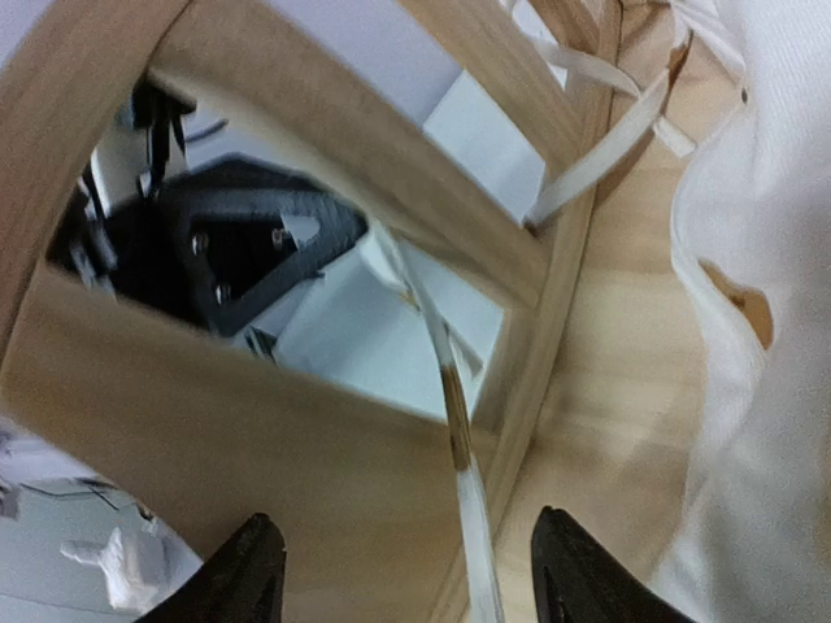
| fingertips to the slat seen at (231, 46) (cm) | 11.3 |
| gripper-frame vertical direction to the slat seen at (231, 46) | up |
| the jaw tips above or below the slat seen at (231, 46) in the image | below |
